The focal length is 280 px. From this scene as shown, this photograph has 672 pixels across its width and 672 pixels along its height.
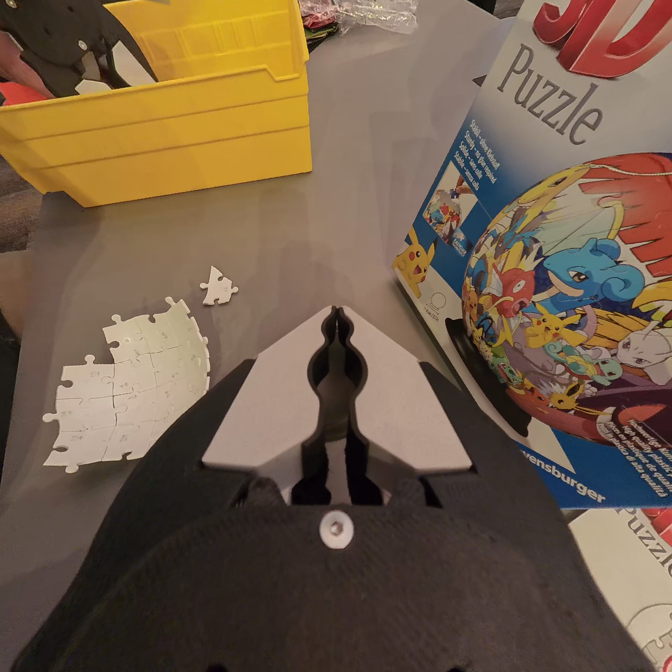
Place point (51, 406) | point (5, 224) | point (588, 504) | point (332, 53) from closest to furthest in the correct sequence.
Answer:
point (588, 504)
point (51, 406)
point (332, 53)
point (5, 224)

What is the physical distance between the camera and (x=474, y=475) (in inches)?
2.46

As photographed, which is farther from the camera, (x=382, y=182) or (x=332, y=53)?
(x=332, y=53)

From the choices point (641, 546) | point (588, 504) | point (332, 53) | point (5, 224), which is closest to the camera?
point (588, 504)

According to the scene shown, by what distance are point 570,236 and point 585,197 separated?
0.015m

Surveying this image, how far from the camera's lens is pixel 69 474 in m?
0.197

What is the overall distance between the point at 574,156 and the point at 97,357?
33.3 centimetres

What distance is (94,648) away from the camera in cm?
3.8

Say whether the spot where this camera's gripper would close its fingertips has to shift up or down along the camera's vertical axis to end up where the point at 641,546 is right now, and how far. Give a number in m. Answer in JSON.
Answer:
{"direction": "down", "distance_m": 0.132}

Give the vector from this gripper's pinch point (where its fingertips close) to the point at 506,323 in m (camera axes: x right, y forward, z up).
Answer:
(0.093, 0.003, -0.008)

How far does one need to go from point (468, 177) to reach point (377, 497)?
0.198m

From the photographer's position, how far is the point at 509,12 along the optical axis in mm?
2028

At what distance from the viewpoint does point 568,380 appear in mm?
133

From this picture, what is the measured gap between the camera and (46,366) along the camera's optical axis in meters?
0.236

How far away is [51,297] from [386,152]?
382mm

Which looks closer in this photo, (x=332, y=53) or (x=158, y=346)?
(x=158, y=346)

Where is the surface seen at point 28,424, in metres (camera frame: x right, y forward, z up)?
(-0.234, 0.215, -0.067)

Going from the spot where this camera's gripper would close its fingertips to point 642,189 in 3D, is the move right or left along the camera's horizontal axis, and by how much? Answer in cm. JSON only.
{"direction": "right", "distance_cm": 10.6}

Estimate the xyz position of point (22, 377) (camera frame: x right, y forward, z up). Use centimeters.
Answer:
(-25.9, 23.3, -3.4)

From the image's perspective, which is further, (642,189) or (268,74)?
(268,74)

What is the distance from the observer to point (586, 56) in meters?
0.103

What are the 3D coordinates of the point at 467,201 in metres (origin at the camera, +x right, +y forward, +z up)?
(0.075, 0.161, 0.077)

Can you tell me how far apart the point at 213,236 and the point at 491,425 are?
0.303 meters

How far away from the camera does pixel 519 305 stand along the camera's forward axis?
5.78 inches

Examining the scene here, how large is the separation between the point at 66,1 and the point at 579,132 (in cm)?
40.7

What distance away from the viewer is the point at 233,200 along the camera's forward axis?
1.031 feet

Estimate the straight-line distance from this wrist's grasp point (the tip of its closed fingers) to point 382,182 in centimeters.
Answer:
22.7
